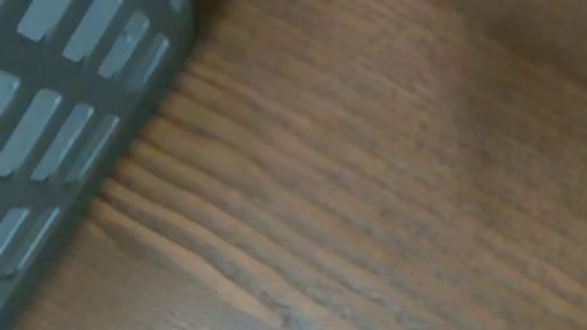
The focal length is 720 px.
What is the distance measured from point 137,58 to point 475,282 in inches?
5.79

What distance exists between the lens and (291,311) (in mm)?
287

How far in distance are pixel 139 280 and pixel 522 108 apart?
16.8 centimetres

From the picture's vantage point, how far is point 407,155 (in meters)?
0.287

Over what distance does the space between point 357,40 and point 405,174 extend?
0.058 m

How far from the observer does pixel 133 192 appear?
30.6 cm

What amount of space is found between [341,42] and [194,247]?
0.101 metres

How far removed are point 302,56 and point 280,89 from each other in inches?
0.63

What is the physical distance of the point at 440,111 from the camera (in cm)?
28.7

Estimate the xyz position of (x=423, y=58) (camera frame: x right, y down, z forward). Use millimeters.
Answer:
(53, -43, 291)

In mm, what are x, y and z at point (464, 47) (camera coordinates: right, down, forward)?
(70, -48, 288)

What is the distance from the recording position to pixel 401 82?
29.2cm

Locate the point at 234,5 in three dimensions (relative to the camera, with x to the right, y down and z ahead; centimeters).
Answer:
(-2.2, -6.3, 30.9)

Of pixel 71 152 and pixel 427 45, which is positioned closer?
pixel 71 152

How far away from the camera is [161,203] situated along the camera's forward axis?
304 mm

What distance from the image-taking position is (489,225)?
27.7 centimetres

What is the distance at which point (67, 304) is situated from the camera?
30.5 cm

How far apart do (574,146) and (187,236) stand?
0.159m

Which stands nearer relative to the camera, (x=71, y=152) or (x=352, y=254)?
(x=71, y=152)

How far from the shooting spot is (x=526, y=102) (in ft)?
0.920
